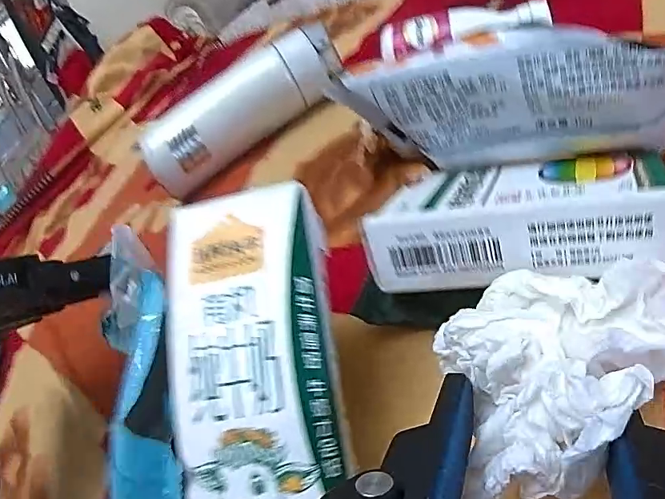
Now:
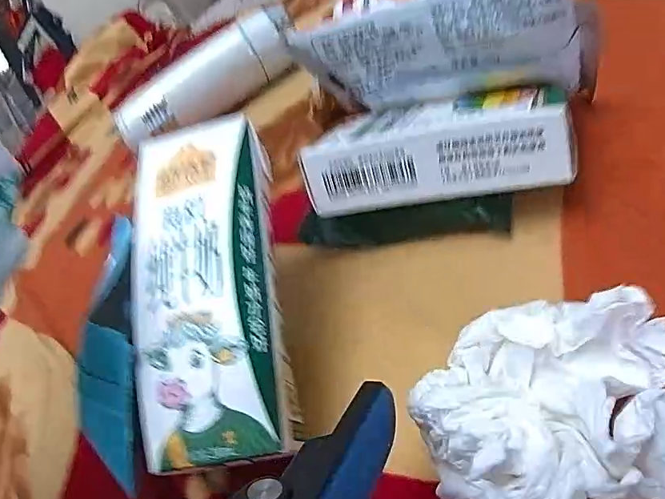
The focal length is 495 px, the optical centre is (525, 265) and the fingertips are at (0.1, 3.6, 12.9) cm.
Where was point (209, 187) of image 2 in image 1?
[259, 275]
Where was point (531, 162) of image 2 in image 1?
[636, 250]
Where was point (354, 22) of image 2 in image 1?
[422, 68]
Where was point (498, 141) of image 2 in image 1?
[600, 226]
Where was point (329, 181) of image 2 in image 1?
[397, 256]
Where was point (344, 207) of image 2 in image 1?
[413, 285]
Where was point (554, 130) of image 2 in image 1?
[664, 217]
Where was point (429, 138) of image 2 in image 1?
[519, 218]
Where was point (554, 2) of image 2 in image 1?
[664, 64]
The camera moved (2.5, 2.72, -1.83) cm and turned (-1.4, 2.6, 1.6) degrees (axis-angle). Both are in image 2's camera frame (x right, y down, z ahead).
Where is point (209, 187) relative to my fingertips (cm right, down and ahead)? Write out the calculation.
Same point in image 1: (259, 275)
Lens distortion: too large to triangulate
Estimated depth ≈ 13.7 cm
Right of the camera ≈ -10.4 cm
Down from the camera ≈ -2.5 cm
From the fingertips = (right, down, depth) - fingertips = (-10.4, -2.5, 13.7) - (0.1, 3.6, 12.9) = (-10.5, -6.1, 0.8) cm
Would the fingertips close on that exact spot? no
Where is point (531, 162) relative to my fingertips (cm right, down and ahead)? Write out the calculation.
Same point in image 1: (636, 250)
Lens distortion: small
Without the rotation = (636, 250) rotated by (1.4, -2.6, -1.6) degrees = (612, 235)
Parallax in x = 612 - 531 = 81 px
Pixels from centre = 612 - 525 = 87 px
Depth = (focal length · move right - pixels from centre · move ahead) / parallax = (495 · 2.5 - 87 · (-1.83)) / 81 = (1237.5 - (-159.21)) / 81 = 1396.71 / 81 = 17.2 cm
Right of the camera = (x - centre x) · depth / focal length = (531 - 525) · 17.2 / 495 = 0.2 cm
Down from the camera = (y - centre y) · depth / focal length = (162 - 265) · 17.2 / 495 = -3.6 cm
From the fingertips = (right, down, depth) - fingertips = (0.2, -3.6, 17.2) - (0.1, 3.6, 12.9) = (0.1, -7.2, 4.3) cm
Would the fingertips close on that exact spot? no
